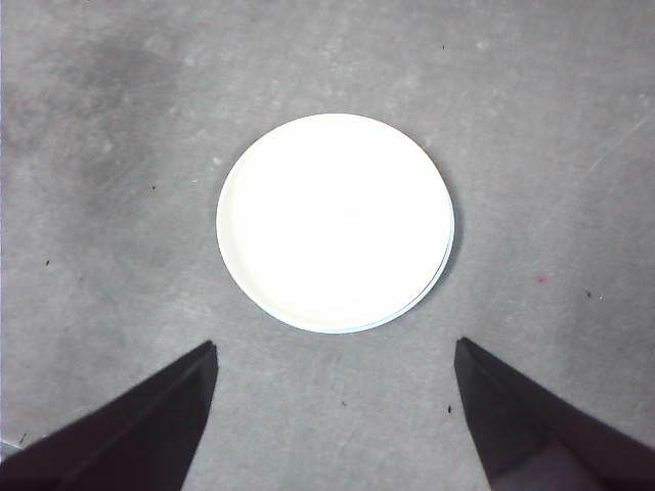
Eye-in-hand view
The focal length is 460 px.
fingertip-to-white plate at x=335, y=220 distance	308 mm
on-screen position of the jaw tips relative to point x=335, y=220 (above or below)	below
